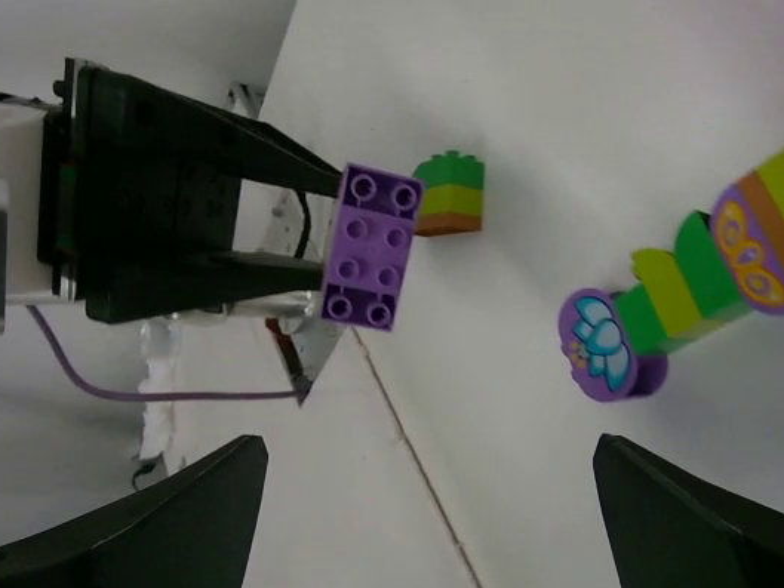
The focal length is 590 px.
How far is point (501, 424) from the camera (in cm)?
40.3
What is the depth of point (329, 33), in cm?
57.5
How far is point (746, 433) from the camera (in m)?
0.28
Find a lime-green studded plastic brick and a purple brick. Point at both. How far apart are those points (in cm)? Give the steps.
Lime-green studded plastic brick: at (451, 169), depth ≈ 39.4 cm
Purple brick: at (378, 203), depth ≈ 22.6 cm
Gap in the image plane ≈ 7.6 cm
Depth gap = 39.4 - 22.6 = 16.8 cm
Straight-line distance = √(gap in the image plane² + depth gap²) = √(7.6² + 16.8²) = 18.4 cm
